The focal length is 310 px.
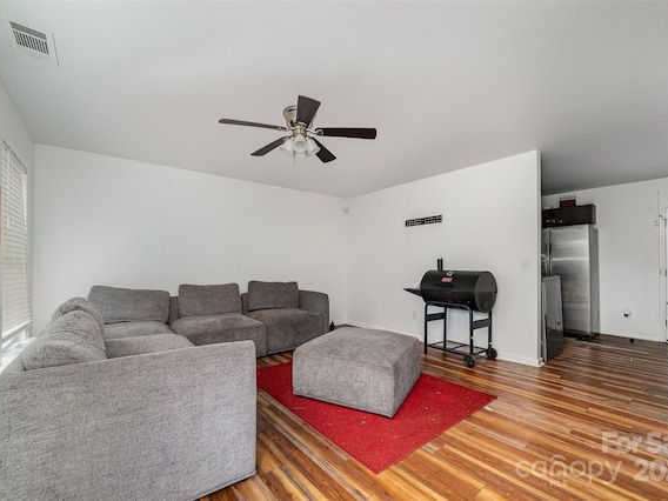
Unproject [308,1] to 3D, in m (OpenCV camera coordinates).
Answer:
(-0.12, -1.21, 1.49)

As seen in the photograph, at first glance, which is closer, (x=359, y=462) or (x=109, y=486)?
(x=109, y=486)

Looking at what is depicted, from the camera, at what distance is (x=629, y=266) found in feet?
15.2

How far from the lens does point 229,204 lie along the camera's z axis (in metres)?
4.67

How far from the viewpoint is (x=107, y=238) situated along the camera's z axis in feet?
12.5

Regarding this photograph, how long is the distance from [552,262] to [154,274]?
232 inches

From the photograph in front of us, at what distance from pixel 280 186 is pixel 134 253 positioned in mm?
2277

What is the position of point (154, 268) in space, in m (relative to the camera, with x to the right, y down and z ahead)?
(-2.31, 0.24, 4.08)

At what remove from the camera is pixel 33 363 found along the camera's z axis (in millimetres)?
1270

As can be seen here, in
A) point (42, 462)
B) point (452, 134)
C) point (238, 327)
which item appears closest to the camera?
point (42, 462)

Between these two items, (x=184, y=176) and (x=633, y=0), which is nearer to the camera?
(x=633, y=0)

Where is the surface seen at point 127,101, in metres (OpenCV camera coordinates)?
(-1.63, -1.18, 2.51)

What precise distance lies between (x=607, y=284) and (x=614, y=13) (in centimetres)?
486

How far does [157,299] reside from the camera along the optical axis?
3.73m

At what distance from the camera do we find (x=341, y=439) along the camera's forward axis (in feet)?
6.59

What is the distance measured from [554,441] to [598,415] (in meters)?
0.65

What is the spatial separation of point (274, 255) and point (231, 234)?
78 cm

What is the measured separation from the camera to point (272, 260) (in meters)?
5.06

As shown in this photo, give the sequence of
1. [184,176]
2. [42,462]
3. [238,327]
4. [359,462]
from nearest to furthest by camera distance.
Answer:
[42,462] → [359,462] → [238,327] → [184,176]

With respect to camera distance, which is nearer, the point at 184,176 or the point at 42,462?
the point at 42,462

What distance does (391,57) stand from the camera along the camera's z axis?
1.87m

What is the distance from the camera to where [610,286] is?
4.80 meters

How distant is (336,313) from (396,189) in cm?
251
